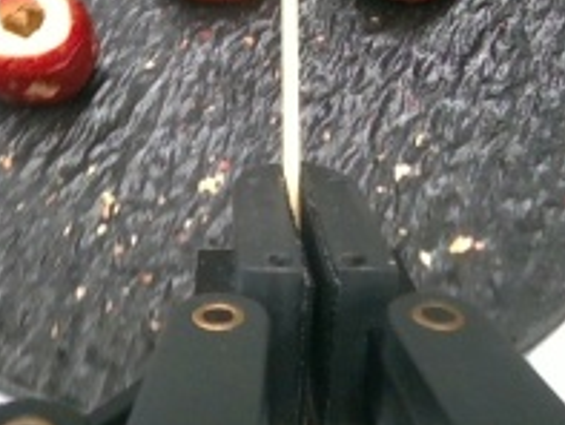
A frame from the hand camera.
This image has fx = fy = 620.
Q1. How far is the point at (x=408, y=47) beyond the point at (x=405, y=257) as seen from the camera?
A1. Close to 2 cm.

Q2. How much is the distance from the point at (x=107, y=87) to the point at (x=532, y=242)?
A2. approx 10 cm

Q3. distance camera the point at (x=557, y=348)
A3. Approximately 15 cm.

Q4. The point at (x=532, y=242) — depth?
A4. Close to 14 cm.

